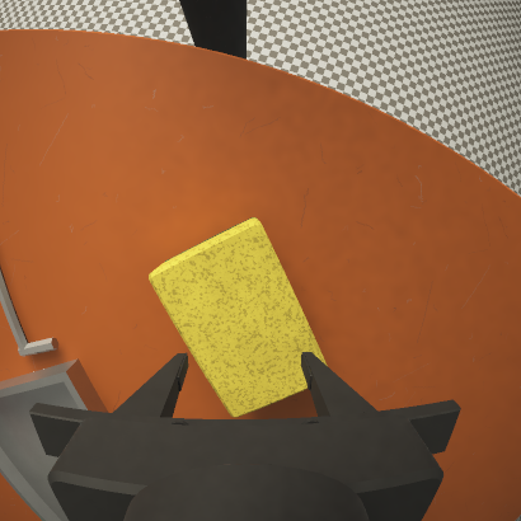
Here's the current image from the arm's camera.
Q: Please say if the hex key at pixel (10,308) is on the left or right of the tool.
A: Left for the hex key at pixel (10,308).
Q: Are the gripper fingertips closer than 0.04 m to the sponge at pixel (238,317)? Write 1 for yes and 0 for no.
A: 1
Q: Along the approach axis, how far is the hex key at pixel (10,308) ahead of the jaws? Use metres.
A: Approximately 0.051 m.
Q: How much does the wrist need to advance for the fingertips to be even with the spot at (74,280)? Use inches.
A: Estimated 2.2 in.
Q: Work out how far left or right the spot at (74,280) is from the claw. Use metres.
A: 0.105 m left.
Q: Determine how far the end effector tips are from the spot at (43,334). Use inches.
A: It's 5.9 in.
